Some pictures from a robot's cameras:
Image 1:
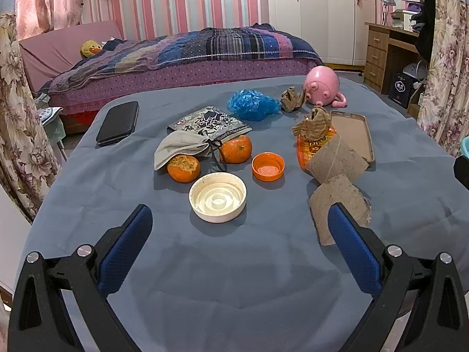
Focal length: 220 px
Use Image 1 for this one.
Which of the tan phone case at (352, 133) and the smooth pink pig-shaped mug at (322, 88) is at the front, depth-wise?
The closer one is the tan phone case.

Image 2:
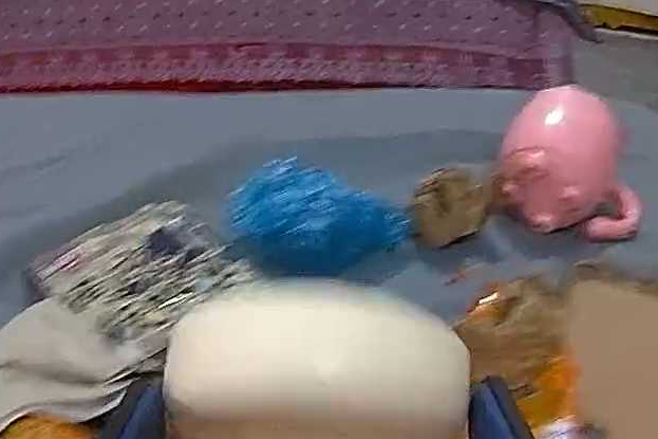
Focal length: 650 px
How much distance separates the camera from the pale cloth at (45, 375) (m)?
It's 0.254 m away.

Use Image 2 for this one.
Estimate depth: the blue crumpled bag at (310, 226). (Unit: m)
Approximately 0.331 m.

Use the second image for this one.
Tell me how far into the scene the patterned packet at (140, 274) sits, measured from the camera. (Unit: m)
Its depth is about 0.322 m.

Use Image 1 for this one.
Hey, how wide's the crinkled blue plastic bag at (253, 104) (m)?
Around 0.056 m across.

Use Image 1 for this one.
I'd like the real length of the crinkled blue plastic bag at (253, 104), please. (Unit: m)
around 0.102 m

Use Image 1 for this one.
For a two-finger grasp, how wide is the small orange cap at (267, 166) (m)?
I'd put it at 0.041 m.

